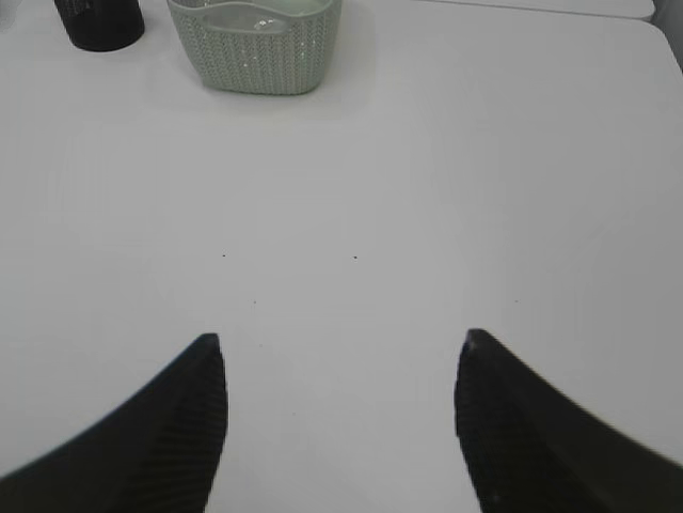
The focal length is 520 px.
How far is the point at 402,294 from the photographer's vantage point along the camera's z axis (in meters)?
0.386

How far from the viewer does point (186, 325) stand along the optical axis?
1.199 ft

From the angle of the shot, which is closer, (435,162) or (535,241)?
(535,241)

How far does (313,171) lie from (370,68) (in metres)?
0.161

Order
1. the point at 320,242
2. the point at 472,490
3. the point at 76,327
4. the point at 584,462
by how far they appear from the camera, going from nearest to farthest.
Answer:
1. the point at 584,462
2. the point at 472,490
3. the point at 76,327
4. the point at 320,242

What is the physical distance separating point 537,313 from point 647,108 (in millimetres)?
281

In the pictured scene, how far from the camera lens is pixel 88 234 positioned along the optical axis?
409mm

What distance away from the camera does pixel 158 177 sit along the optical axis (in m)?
0.449

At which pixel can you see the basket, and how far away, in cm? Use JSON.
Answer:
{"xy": [255, 48], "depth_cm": 46.3}

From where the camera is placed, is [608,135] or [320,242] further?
[608,135]

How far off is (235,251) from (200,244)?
2.9 cm

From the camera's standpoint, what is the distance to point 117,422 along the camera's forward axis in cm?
8.2

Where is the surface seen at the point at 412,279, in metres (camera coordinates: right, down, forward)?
(0.052, 0.032, 0.394)

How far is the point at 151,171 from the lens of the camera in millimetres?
453

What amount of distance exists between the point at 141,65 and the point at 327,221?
0.280 m

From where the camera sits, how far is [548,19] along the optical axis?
0.616 m

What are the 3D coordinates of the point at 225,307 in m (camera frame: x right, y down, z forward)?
(-0.085, 0.050, 0.375)

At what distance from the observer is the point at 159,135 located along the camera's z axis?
48.0 centimetres
